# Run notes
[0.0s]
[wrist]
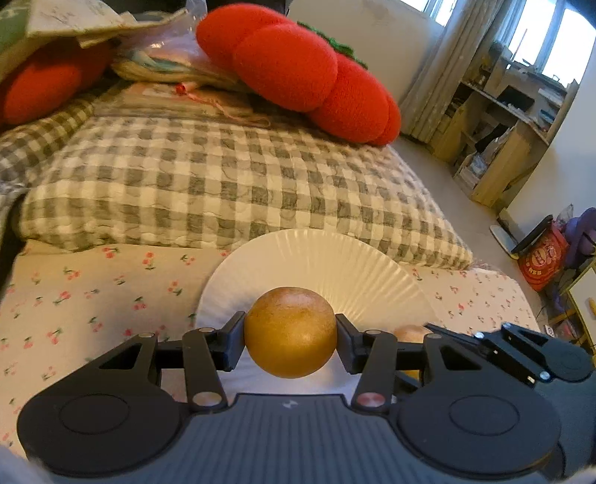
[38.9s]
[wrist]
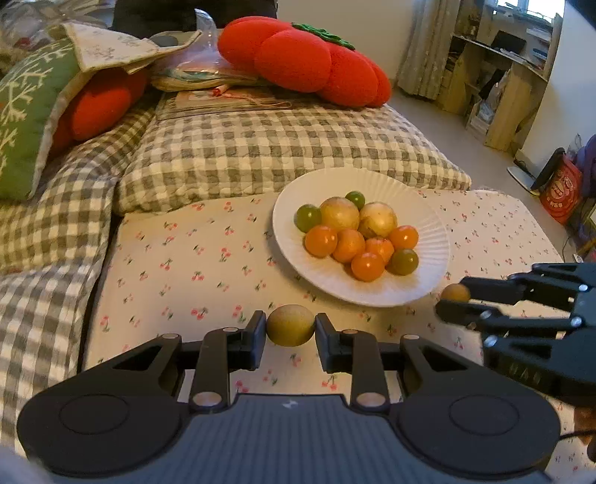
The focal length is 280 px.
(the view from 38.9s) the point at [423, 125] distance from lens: 1565 millimetres
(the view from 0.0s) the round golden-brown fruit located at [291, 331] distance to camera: 122 millimetres
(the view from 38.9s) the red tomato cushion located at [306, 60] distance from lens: 368 millimetres
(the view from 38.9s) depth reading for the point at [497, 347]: 105 millimetres
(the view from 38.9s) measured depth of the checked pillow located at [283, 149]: 373 millimetres
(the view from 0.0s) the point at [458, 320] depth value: 311 millimetres
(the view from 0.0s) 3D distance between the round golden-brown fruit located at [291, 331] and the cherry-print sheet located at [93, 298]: 186 millimetres
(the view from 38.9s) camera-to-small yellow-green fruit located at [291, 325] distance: 143 millimetres
